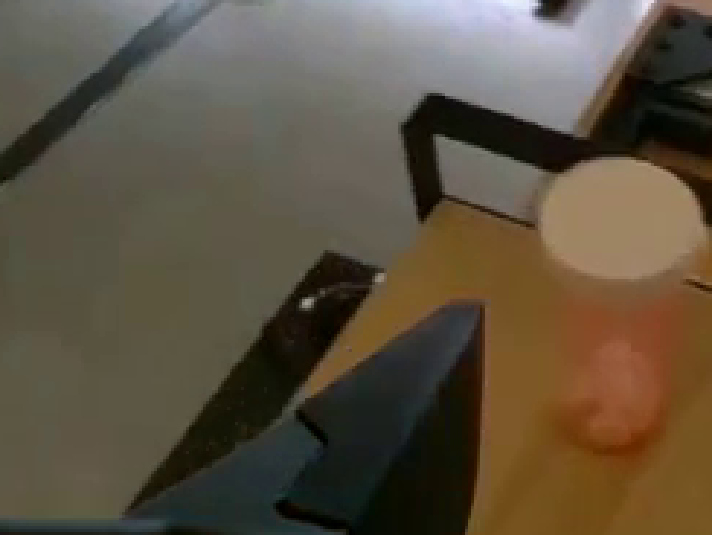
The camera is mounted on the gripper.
farthest of the surface at (204, 42) and the surface at (135, 361) ... The surface at (204, 42)
camera-to-surface at (24, 449) distance ... 1.40 metres
estimated 3D distance, the surface at (248, 254) to the surface at (24, 449) ... 0.41 metres
the surface at (228, 274) or the surface at (382, 39) farther away ... The surface at (382, 39)
